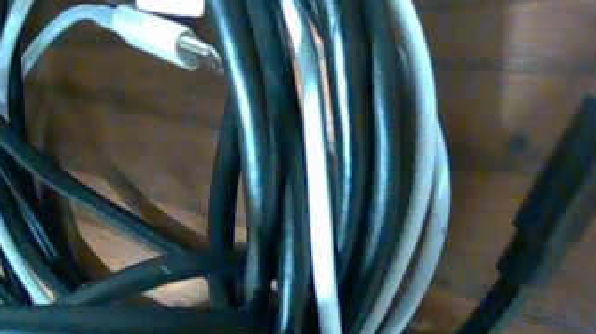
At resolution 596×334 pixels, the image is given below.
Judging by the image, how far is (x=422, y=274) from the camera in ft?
0.306

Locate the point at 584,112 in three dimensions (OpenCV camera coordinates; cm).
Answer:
(4.1, -0.8, 8.7)

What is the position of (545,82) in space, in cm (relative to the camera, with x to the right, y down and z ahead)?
(3.6, -1.2, 8.8)

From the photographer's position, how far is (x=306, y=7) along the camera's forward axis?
87 mm

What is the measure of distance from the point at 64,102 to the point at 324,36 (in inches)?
3.05

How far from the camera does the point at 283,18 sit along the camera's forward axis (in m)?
0.086

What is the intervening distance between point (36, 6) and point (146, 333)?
91 millimetres

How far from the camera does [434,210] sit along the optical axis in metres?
0.094

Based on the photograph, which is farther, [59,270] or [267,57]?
[59,270]

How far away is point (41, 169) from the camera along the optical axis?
120 millimetres

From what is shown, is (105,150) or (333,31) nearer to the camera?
(333,31)

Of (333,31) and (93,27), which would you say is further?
(93,27)

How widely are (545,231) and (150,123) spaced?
7.8cm

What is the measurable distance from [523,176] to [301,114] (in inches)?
1.41

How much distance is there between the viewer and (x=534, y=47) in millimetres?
89

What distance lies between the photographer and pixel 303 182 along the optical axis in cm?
8.5

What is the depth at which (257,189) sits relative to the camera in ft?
0.278

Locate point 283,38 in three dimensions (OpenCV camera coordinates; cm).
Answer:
(-0.2, -1.8, 8.5)

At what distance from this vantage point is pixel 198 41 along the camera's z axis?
113mm
